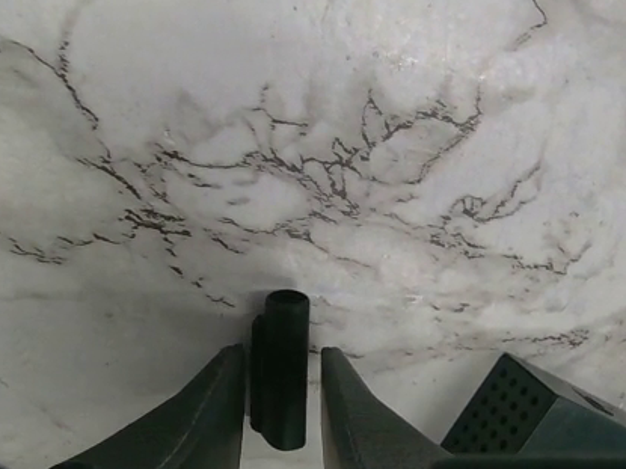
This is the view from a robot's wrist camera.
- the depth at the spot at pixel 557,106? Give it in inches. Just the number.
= 6.1
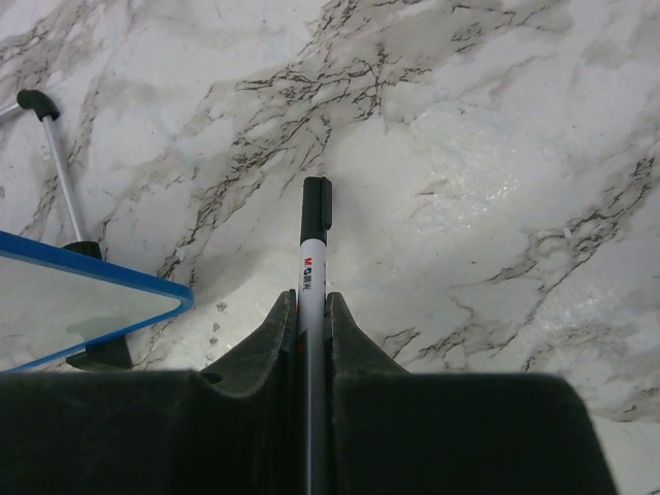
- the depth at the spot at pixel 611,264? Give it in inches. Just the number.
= 6.7
